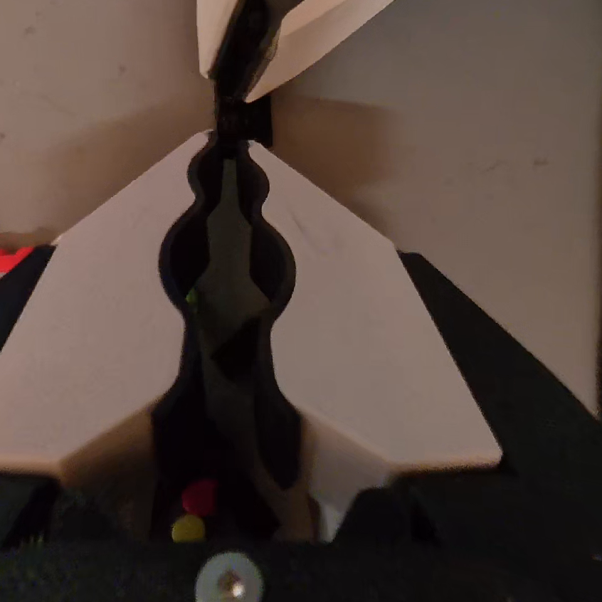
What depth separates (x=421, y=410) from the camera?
7.6cm

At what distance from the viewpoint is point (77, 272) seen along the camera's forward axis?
0.288 ft

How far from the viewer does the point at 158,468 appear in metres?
0.075

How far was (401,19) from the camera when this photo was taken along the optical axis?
0.590 feet

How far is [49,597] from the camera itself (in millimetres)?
53

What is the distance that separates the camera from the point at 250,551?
0.058 meters

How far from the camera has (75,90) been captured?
0.453 ft
